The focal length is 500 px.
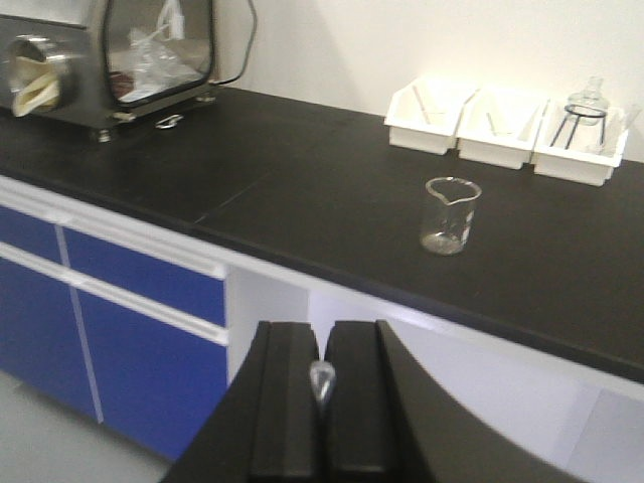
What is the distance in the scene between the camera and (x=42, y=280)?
108.5cm

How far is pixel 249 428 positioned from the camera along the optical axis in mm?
82

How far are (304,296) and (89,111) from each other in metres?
0.623

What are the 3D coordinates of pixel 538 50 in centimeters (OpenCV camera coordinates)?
(49.4, -40.2, 115.1)

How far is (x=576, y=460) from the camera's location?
1.045 metres

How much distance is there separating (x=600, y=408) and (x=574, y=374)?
1.478ft

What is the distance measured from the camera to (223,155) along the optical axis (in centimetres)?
105.6

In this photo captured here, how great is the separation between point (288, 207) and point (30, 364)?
0.907 m

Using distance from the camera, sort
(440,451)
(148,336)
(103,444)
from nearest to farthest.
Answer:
(440,451), (148,336), (103,444)

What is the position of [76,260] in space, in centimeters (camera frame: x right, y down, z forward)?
(-49.3, 6.9, 99.8)

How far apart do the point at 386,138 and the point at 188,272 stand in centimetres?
59.2

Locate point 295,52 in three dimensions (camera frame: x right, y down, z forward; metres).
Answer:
(-0.080, -0.490, 1.408)

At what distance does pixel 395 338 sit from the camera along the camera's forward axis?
0.109 metres

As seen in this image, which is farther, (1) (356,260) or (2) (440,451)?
(1) (356,260)

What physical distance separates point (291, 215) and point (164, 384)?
499 mm

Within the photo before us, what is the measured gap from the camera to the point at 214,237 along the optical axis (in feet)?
2.550

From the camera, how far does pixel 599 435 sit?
0.913 m

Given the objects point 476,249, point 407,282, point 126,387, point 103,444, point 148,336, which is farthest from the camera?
point 103,444

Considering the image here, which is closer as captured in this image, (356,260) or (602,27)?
(356,260)

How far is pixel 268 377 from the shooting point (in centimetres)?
9.7

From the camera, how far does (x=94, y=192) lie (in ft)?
2.876

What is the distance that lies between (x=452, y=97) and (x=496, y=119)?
4.83 inches

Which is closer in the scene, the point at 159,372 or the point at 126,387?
the point at 159,372
